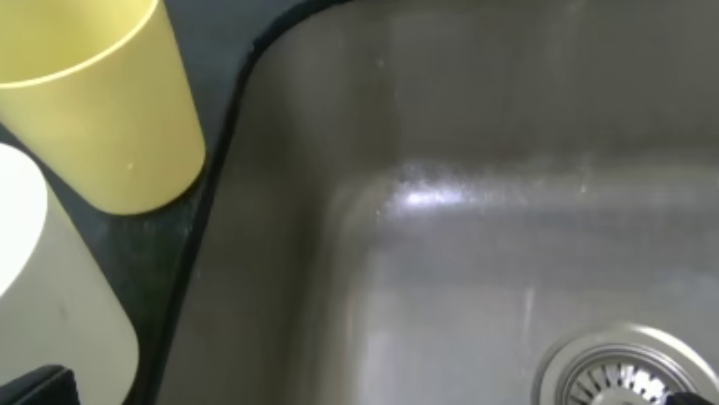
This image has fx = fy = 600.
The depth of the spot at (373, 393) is 39.0 centimetres.
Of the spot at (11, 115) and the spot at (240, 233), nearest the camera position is the spot at (11, 115).
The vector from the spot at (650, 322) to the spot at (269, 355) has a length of 25.5 centimetres.
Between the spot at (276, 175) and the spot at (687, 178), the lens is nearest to the spot at (276, 175).
